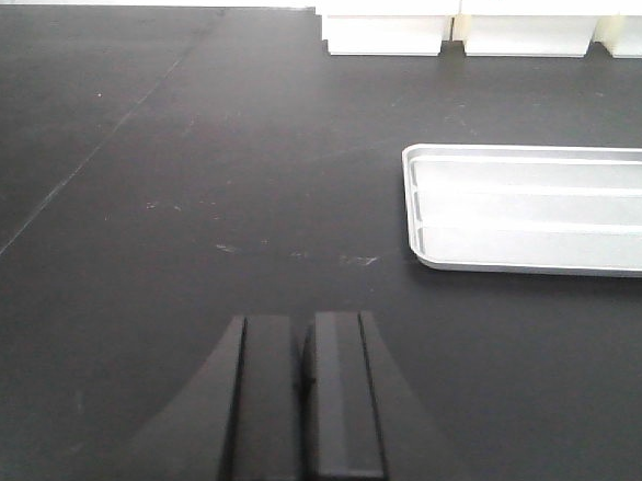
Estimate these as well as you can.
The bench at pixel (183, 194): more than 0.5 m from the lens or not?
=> No.
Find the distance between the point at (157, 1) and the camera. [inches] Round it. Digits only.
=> 35
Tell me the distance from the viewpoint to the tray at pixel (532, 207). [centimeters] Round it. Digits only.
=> 38
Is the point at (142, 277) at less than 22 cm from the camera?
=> No.
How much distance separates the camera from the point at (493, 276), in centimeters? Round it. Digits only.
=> 33
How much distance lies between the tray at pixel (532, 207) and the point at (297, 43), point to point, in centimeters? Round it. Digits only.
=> 43
